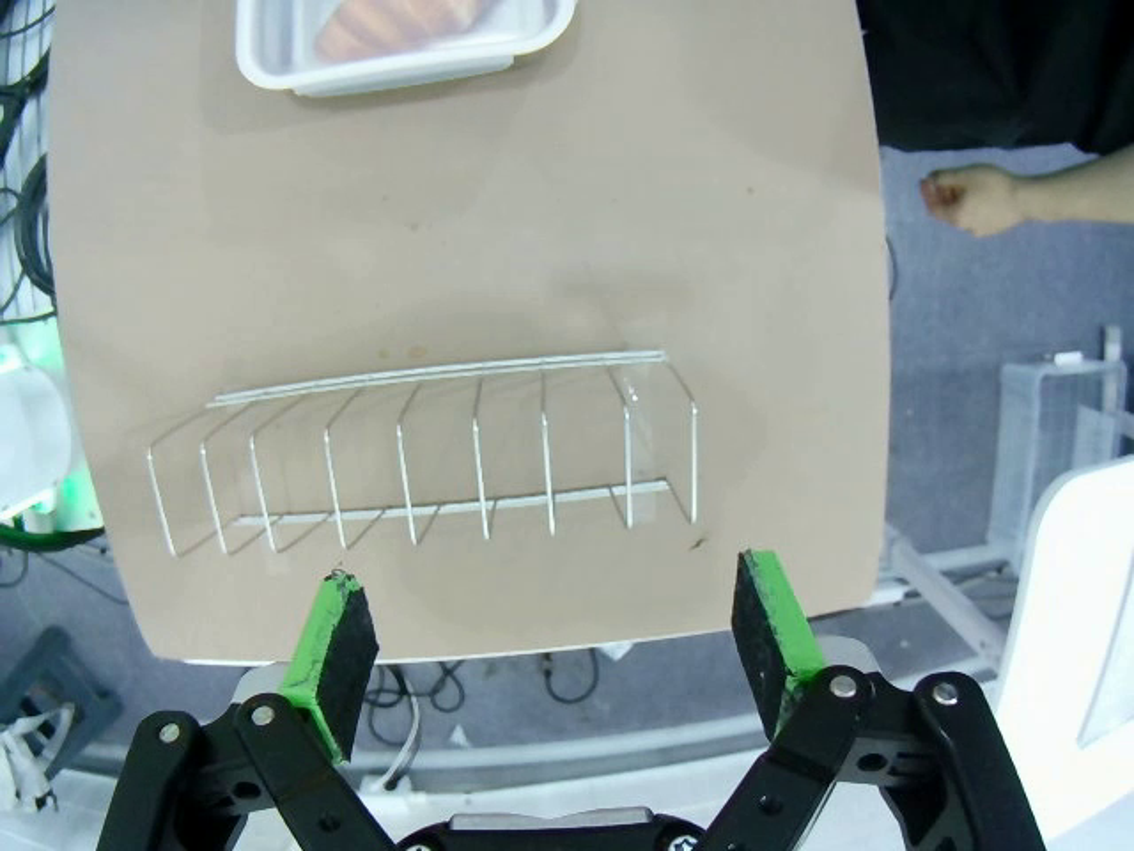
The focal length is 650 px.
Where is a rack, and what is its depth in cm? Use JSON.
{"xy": [640, 380], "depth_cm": 40.3}
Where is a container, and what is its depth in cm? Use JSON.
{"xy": [277, 31], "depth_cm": 32.1}
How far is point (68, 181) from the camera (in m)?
0.34
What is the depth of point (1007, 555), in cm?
140.5
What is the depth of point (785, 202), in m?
0.38
